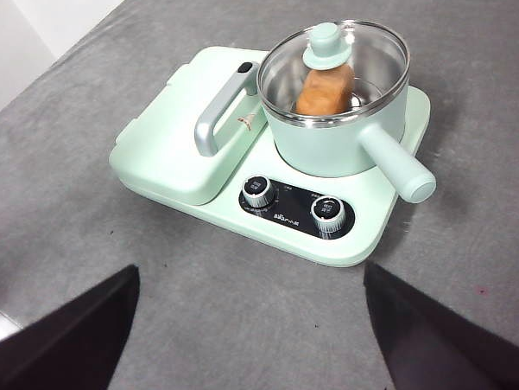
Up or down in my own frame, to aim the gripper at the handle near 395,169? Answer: down
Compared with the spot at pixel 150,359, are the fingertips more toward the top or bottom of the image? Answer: top
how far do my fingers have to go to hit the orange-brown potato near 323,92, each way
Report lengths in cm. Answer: right 7.3 centimeters, up 1.5 centimeters and forward 30.1 centimeters
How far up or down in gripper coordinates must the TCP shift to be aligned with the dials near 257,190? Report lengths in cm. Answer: down 8.9 centimeters
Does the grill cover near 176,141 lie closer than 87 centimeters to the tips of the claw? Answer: yes
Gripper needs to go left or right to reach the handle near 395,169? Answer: right
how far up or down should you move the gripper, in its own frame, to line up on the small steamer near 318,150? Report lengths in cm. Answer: down 4.1 centimeters
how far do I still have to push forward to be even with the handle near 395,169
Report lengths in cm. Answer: approx. 21.5 centimeters
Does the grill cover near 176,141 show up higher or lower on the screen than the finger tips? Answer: higher
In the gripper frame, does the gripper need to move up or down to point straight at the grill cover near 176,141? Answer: down
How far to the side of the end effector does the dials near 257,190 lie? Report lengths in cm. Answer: right 0.7 centimeters
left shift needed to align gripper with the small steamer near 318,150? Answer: no
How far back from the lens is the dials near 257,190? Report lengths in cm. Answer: approx. 42.3 centimeters
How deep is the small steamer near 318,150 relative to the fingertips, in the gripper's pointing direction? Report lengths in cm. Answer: approx. 27.9 centimeters
